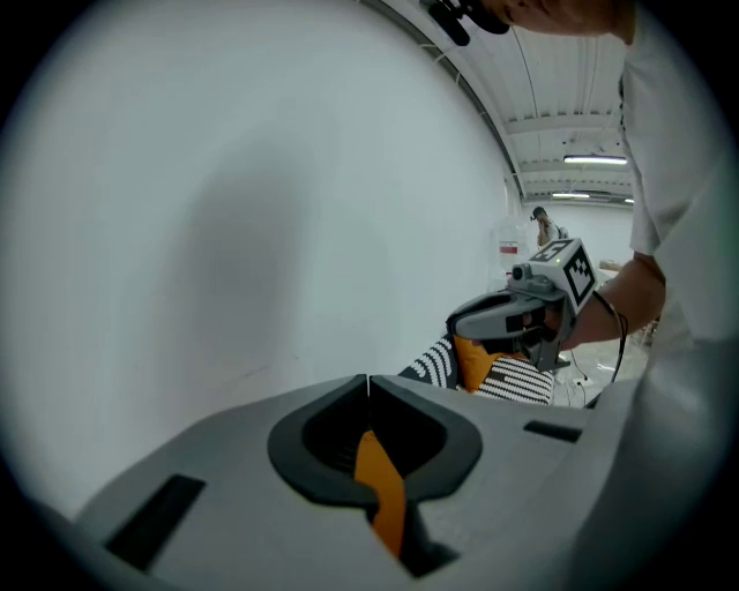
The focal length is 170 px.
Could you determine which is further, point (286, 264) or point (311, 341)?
point (311, 341)

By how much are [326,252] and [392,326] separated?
0.359m

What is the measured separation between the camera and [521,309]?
0.475 ft

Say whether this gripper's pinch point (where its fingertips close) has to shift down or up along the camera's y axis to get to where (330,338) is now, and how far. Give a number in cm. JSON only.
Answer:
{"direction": "down", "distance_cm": 7.3}

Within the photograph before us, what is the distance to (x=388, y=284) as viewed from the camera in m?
0.589

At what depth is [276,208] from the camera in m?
0.335

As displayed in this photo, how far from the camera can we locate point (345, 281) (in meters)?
0.479

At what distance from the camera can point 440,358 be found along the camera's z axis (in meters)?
0.795

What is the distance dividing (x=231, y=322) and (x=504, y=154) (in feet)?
14.152

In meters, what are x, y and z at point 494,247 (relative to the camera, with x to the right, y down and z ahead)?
(1.160, -0.419, 1.360)

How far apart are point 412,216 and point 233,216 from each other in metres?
0.578

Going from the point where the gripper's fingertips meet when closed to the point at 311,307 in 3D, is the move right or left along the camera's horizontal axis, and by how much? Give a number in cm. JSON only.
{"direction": "left", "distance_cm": 14.9}

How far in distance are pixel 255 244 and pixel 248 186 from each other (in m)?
0.126

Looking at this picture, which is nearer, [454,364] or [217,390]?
[217,390]

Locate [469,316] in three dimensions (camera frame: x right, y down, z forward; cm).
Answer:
(10.9, 2.5, 17.1)

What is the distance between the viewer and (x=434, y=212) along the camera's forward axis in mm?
725

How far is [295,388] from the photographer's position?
413 millimetres

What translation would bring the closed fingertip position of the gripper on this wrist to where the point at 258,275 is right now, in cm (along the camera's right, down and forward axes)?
(-23.9, -9.2, 22.2)

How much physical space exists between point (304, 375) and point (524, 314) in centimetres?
48.1

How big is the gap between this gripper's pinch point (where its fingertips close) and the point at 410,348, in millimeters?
668

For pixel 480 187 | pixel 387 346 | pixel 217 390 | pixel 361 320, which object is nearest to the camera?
pixel 217 390

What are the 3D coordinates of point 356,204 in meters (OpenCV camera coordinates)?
(-0.033, -0.253, 0.465)

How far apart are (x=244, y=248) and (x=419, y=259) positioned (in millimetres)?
602

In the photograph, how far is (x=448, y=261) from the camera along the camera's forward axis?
86.0 centimetres

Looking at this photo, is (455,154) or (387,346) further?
(455,154)

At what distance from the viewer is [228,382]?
30.3 centimetres

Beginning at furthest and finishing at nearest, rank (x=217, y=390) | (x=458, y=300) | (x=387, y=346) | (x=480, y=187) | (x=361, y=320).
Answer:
(x=480, y=187), (x=458, y=300), (x=387, y=346), (x=361, y=320), (x=217, y=390)
